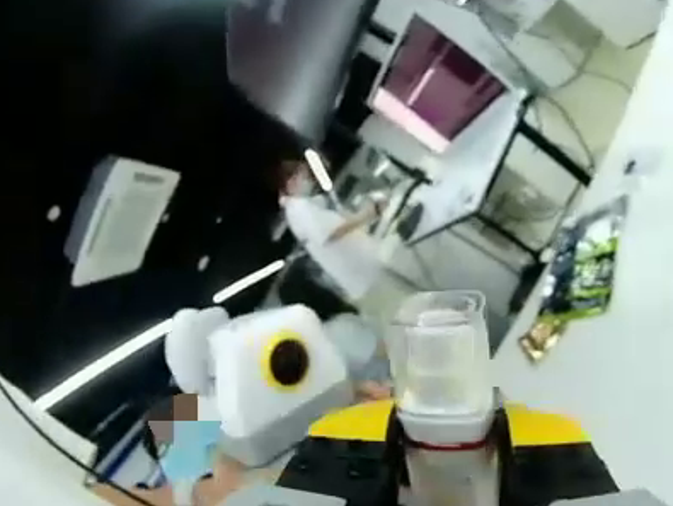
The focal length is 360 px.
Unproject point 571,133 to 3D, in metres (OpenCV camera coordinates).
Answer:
(1.675, -0.896, 2.123)

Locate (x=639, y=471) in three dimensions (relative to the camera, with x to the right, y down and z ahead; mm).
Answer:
(189, 157, 145)

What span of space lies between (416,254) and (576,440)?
168.7cm

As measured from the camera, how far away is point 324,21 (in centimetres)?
56.1

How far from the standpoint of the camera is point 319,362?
17.5cm

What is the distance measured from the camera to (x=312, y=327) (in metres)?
0.179

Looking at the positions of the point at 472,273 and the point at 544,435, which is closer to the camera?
the point at 544,435

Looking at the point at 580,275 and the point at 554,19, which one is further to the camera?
the point at 554,19

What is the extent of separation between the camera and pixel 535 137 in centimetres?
67.7

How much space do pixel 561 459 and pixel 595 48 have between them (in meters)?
3.822

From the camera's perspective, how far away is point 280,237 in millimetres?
4484

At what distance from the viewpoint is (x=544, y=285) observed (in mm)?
401

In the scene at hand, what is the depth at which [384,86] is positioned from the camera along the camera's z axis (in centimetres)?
74.0

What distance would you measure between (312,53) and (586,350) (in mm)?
693

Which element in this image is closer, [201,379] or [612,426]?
[201,379]

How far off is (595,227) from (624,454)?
10.97 inches

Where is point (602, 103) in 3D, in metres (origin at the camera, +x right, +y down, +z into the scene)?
(1.830, -1.105, 1.893)

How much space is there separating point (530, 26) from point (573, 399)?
132.58 inches

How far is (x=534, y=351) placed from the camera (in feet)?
1.141

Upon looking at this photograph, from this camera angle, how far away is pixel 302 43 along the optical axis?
0.644 meters

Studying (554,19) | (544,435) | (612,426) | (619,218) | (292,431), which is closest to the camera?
(544,435)

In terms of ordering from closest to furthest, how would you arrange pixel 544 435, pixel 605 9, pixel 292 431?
pixel 544 435 < pixel 292 431 < pixel 605 9

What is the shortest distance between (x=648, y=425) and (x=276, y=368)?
248mm
